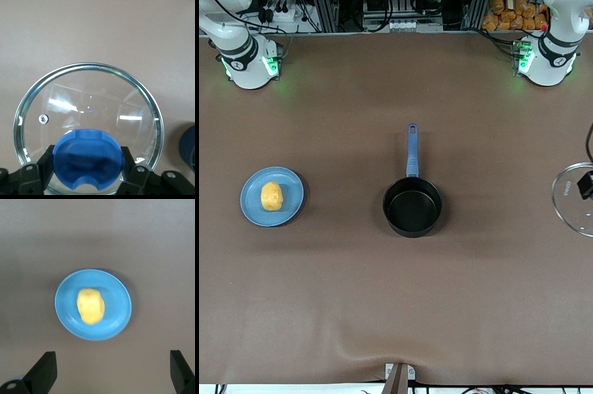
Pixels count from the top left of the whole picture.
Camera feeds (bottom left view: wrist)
Input: what depth is the blue plate located at (117, 318) at
Answer in centimetres. Digits only.
Output: 51.1
Input: Find the left/right offset of the potato located at (91, 305) relative to the tips of the gripper. Answer in centimetres.
Output: 6.9 to the left
Input: If the gripper moves 59 centimetres in the direction it points, is it still short of the potato located at (91, 305), or not? Yes or no?
Output: No
